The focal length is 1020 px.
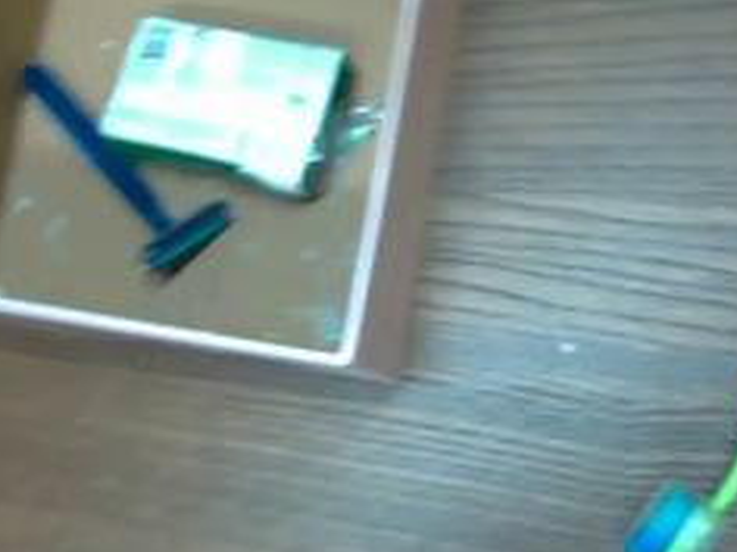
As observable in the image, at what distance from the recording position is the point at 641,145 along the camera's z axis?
389 mm

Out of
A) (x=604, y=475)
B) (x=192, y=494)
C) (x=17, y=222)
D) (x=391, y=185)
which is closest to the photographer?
(x=391, y=185)

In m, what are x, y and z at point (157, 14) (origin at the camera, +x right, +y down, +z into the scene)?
(-0.091, -0.114, 0.430)

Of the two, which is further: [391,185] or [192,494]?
[192,494]

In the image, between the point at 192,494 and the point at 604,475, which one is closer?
the point at 604,475

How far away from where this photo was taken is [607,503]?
37.0cm

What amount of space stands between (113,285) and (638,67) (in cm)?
22.6

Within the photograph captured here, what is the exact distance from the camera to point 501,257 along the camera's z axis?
0.391 metres

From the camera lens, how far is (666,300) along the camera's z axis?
378mm

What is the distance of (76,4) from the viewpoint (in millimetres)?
438

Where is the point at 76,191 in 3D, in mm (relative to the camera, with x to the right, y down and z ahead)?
(-124, -36, 423)

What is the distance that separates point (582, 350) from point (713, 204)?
7.3 cm

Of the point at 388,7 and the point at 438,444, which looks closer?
the point at 438,444

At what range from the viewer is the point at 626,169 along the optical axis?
388mm

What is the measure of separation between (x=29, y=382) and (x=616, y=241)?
0.792ft

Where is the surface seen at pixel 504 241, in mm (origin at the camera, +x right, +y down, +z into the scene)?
(52, -14, 391)

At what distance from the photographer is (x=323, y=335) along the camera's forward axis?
394 millimetres

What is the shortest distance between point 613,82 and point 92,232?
219 millimetres

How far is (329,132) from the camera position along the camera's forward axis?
390 millimetres

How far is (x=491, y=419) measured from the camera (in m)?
0.381

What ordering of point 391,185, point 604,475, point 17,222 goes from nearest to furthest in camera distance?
point 391,185
point 604,475
point 17,222

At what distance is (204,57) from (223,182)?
0.052 metres

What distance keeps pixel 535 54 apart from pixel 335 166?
9.1cm
